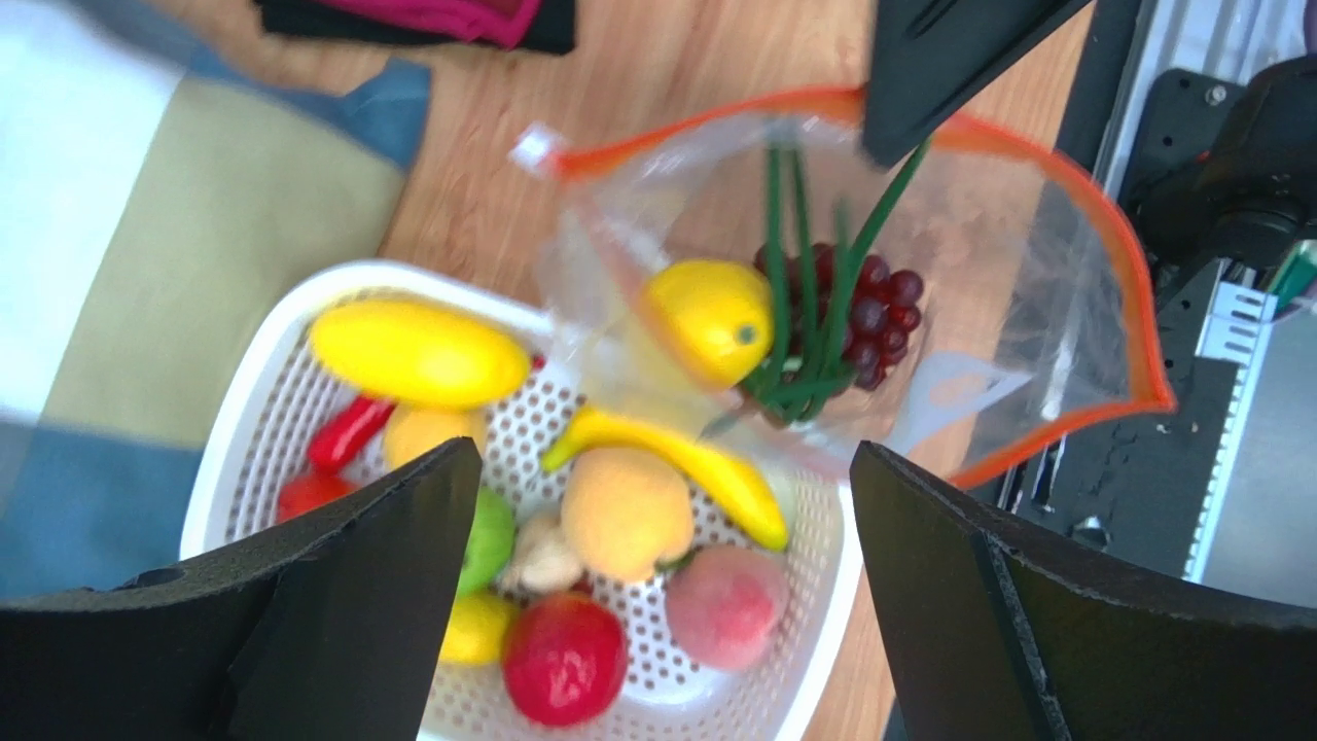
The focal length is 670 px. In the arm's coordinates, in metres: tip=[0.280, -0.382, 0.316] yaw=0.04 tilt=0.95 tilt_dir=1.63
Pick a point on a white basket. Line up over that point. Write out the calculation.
White basket: pixel (687, 701)
Where the gripper would land: (681, 439)
Gap right in the image ≈ 0.004 m
Gap up in the image ≈ -0.173 m
Image right, in the arm's axes = (cos(yaw), sin(yaw)) = (cos(0.04), sin(0.04)) = (0.999, 0.040)
Image up, in the arm's axes = (-sin(yaw), cos(yaw)) = (-0.040, 0.999)
Move = gap right × image right + gap up × image up = 0.004 × (0.999, 0.040) + (-0.173) × (-0.040, 0.999) = (0.011, -0.173) m
Target = tip + move = (0.280, -0.382) + (0.011, -0.173) = (0.291, -0.555) m
Distance to move = √(0.011² + (-0.173)²) = 0.173 m
Already lined up (within 0.02 m)? 0.173 ≥ 0.02, so no
